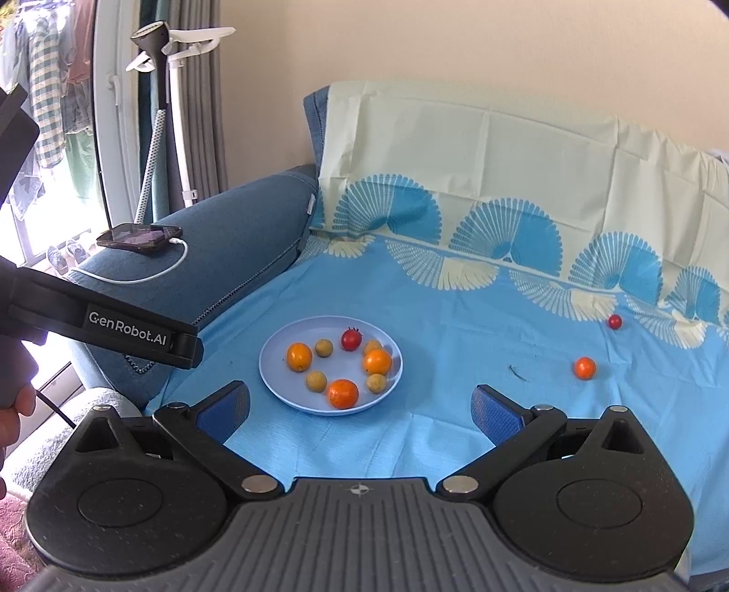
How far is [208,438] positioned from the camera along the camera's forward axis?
7.2cm

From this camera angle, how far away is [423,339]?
54.7cm

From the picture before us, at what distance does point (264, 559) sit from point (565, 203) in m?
0.834

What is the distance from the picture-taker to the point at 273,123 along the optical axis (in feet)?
3.231

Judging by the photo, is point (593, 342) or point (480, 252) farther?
point (480, 252)

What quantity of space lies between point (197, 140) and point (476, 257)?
94.2 centimetres

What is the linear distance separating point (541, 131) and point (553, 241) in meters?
0.258

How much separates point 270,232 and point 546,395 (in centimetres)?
59.0

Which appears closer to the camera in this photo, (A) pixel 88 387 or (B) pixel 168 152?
(A) pixel 88 387

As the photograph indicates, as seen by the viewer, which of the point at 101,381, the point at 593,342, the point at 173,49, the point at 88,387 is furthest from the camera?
the point at 173,49

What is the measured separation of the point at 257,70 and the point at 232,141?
281 mm

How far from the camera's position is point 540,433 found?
2.92 inches

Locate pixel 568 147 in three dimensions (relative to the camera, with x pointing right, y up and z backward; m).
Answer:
(0.474, 0.361, -0.612)

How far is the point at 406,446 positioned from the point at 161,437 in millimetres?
341

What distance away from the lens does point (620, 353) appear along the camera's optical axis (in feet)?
1.618

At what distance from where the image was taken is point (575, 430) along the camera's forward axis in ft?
0.252

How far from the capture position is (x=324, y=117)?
31.09 inches

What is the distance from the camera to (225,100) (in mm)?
989

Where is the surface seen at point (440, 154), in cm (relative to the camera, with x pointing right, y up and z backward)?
(18.2, 34.6, -71.2)

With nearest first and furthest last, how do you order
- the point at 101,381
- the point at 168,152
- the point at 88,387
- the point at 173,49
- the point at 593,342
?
1. the point at 101,381
2. the point at 88,387
3. the point at 593,342
4. the point at 173,49
5. the point at 168,152

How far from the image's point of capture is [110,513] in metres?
0.039

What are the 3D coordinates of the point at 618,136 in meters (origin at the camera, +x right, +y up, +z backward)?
(0.605, 0.398, -0.554)

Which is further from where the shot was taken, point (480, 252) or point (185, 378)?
point (480, 252)
